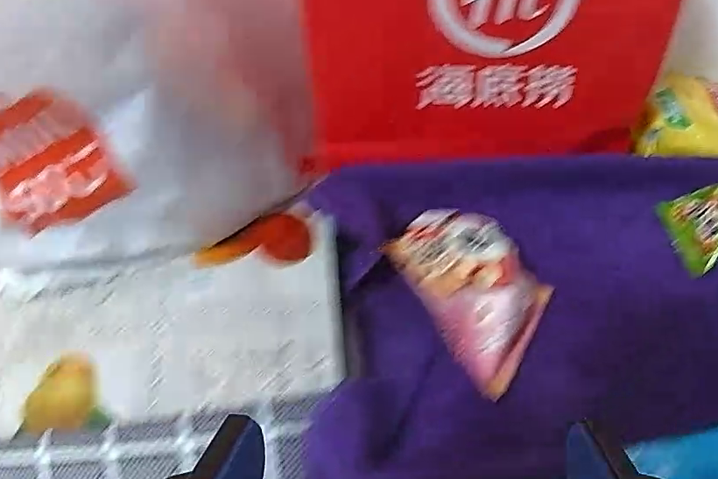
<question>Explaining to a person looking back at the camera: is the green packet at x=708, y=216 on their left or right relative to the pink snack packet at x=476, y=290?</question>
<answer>Left.</answer>
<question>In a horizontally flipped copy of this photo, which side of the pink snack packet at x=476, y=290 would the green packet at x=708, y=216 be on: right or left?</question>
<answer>Left.</answer>
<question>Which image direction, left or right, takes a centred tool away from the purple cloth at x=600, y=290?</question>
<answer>Left.</answer>
